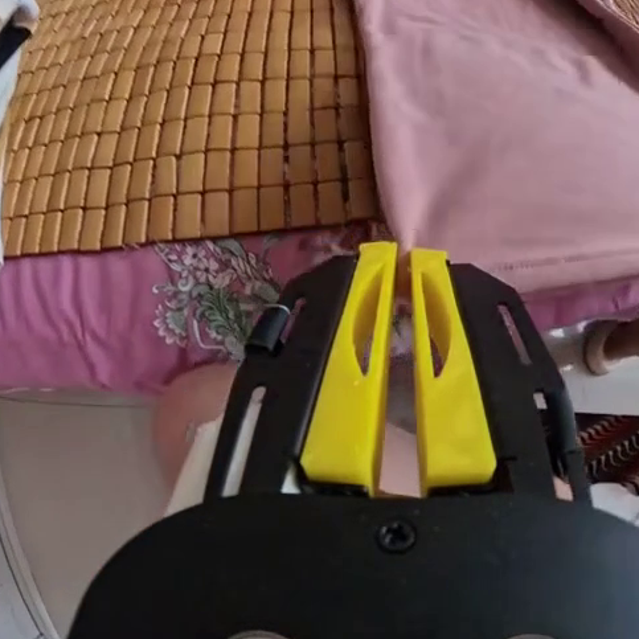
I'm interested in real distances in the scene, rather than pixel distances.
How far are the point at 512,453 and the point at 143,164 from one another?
0.389 metres

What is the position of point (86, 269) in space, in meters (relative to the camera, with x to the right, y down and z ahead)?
(-0.228, -0.037, 0.333)

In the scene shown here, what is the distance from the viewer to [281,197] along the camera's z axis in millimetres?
329

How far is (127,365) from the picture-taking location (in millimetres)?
345

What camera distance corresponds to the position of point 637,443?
351 millimetres

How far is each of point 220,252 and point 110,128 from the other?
201mm

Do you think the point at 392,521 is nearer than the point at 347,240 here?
Yes

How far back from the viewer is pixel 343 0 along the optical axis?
365 millimetres

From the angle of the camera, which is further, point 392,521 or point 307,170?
point 307,170

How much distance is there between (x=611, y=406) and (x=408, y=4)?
1.145 m

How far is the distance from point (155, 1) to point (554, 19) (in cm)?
58.3

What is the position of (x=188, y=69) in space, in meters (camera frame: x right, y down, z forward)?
(-0.164, -0.265, 0.351)

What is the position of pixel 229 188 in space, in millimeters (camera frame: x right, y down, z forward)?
(-88, -117, 333)

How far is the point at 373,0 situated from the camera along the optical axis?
33.9 centimetres

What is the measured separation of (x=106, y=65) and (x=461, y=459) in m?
0.533

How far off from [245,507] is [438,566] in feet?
0.104

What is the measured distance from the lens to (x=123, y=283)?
0.331 m

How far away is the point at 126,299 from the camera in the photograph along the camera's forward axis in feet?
1.086

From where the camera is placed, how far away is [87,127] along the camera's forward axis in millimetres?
348

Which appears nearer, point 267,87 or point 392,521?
point 392,521

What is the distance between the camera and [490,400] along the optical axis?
0.236 ft
